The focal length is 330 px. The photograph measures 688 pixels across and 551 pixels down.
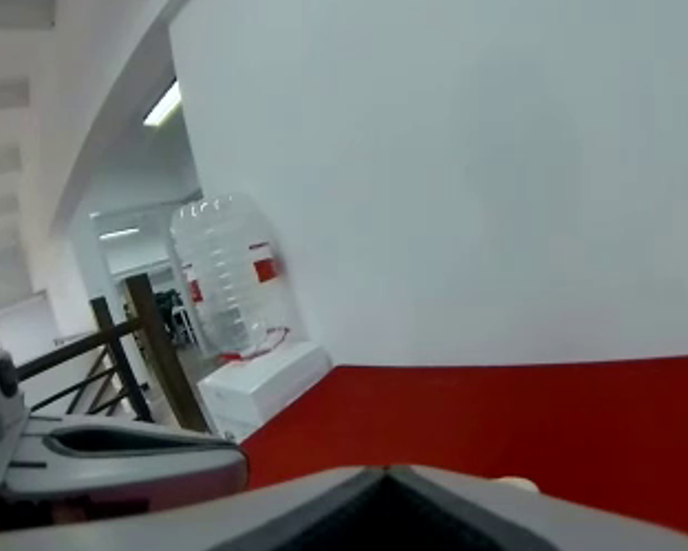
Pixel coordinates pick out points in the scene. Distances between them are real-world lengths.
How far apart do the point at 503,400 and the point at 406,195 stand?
47.2 centimetres

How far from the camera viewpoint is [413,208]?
28.19 inches

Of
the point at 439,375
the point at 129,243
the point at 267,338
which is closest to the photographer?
the point at 439,375

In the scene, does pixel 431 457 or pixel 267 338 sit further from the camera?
pixel 267 338

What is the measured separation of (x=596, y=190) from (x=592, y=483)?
1.595 ft

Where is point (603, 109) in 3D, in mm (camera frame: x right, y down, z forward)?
(445, -305, 459)

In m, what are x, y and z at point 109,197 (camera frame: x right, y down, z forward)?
(-3.137, -1.077, 4.010)

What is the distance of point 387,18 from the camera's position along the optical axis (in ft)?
2.09

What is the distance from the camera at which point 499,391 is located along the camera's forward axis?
1.940 feet

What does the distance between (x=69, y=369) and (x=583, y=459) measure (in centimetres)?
392.5

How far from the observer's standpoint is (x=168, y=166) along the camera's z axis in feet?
14.73

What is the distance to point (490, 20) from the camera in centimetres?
52.6

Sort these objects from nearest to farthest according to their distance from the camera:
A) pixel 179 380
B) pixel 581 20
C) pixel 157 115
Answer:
pixel 581 20, pixel 179 380, pixel 157 115

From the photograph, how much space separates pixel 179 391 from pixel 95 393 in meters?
1.66

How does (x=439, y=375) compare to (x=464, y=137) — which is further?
(x=439, y=375)

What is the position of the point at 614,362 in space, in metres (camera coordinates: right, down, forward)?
(0.538, 0.168, 0.528)

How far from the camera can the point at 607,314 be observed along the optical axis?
52.8 cm

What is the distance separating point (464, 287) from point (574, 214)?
270mm

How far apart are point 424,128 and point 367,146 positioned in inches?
5.57

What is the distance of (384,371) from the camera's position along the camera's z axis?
0.84 m

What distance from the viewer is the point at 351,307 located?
883mm

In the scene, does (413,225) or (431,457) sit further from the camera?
(413,225)

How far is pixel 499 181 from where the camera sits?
60.0 cm
